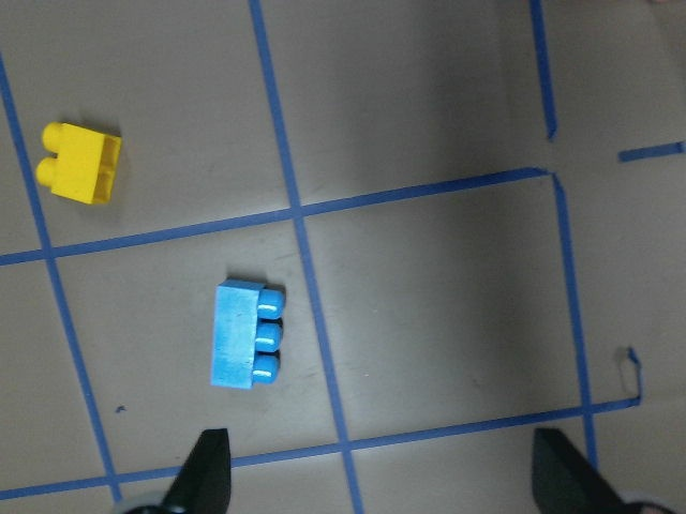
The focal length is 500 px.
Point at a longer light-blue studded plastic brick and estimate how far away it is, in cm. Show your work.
Position in the image: (247, 339)
Edge pixels: (243, 388), (251, 282)
Size in the image = sqrt((251 - 243)^2 + (388 - 282)^2) = 106 px
Physical size: about 9.5 cm
Distance = focal length * physical size / size in the image = 500 * 9.5 / 106 = 44.8 cm
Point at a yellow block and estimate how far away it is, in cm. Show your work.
Position in the image: (81, 171)
Edge pixels: (69, 197), (85, 129)
Size in the image = sqrt((85 - 69)^2 + (197 - 129)^2) = 70 px
Physical size: about 6.0 cm
Distance = focal length * physical size / size in the image = 500 * 6.0 / 70 = 42.9 cm
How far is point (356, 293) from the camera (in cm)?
46.4
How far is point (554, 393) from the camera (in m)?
0.476
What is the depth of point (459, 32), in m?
0.426
